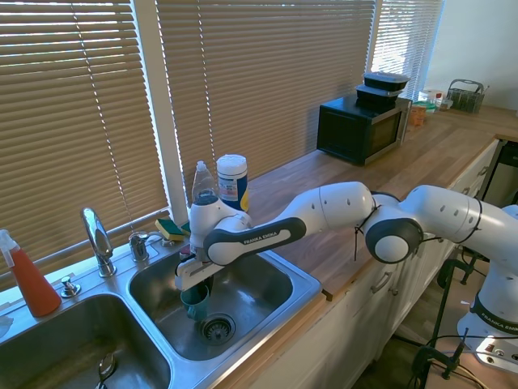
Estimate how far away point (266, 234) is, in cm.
75.8
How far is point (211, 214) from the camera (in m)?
0.860
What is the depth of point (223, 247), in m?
0.774
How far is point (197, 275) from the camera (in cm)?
93.4
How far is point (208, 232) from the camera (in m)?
0.877
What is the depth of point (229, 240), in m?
0.773
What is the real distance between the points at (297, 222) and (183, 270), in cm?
35.5
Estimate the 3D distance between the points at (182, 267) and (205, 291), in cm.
15.3
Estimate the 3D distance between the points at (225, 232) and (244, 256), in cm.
7.2
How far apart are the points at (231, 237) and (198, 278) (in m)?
0.243
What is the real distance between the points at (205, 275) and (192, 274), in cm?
5.7
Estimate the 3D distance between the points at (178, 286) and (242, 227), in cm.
25.8
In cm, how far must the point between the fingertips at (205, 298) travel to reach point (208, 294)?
2.3
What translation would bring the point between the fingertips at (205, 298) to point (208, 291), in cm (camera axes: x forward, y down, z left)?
-1.7, -2.8, -1.3
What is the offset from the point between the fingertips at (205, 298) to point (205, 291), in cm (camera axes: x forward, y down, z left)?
-2.6, -3.1, -0.7
